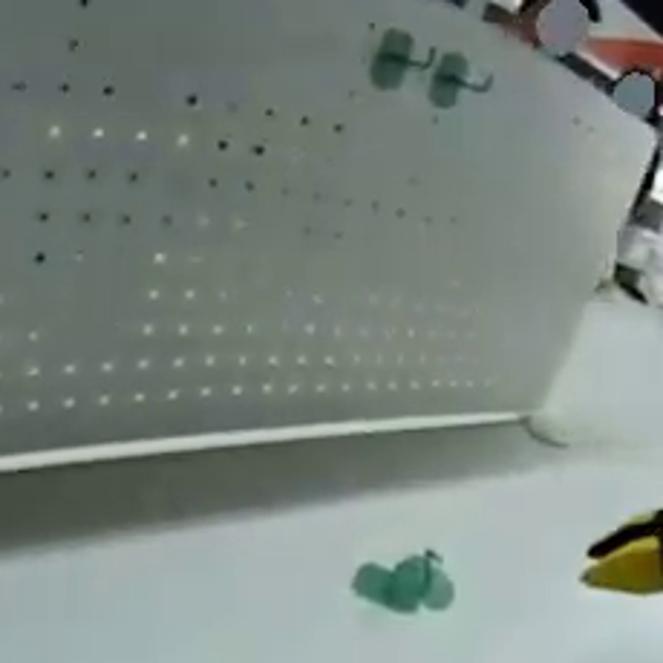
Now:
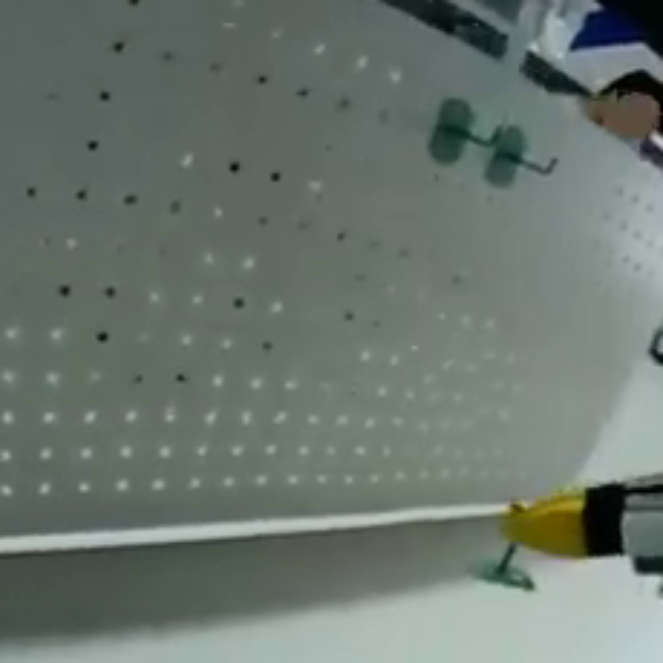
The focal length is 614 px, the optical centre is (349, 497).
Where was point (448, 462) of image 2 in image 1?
[415, 373]
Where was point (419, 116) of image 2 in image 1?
[363, 47]
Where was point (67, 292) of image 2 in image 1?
[48, 222]
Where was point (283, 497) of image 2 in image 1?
[259, 406]
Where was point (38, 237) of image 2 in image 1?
[22, 171]
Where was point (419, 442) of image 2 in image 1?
[385, 352]
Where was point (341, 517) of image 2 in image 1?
[315, 429]
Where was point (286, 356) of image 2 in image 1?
[253, 270]
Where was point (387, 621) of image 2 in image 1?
[363, 517]
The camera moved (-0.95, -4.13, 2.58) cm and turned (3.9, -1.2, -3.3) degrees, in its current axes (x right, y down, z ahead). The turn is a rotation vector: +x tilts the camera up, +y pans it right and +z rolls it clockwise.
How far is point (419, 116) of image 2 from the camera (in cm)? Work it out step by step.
Match in image 1: (363, 47)
Lens distortion: too large to triangulate
Depth ≈ 31.0 cm
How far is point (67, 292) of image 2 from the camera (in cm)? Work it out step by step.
Match in image 1: (48, 222)
Lens distortion: too large to triangulate
Depth ≈ 28.6 cm
